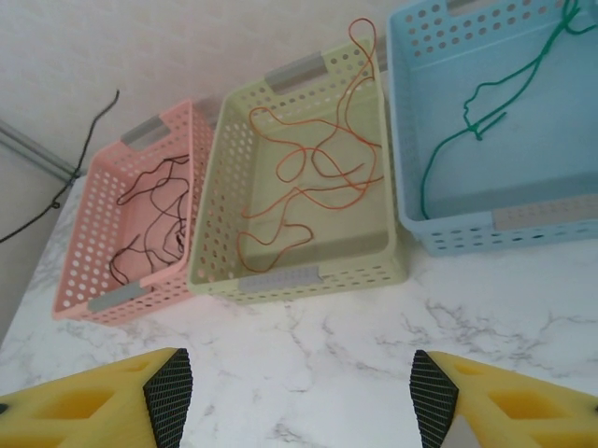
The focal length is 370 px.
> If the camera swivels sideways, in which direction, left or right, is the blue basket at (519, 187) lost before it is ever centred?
Left.
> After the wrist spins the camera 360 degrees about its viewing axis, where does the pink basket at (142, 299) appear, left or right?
Left.
